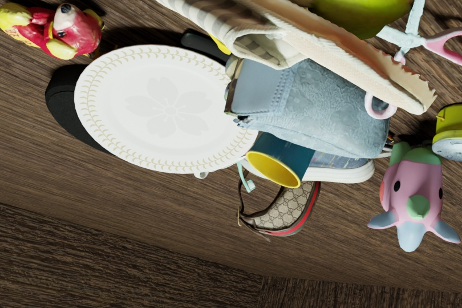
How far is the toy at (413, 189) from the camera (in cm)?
77.2
